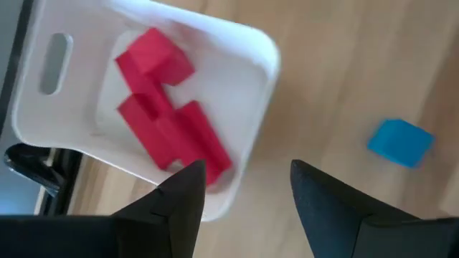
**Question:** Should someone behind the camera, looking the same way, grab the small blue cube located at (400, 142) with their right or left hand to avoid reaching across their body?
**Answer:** Right.

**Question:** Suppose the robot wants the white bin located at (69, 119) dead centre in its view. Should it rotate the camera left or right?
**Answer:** Left.

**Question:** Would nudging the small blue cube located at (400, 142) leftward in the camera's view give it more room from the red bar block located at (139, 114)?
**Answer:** No.

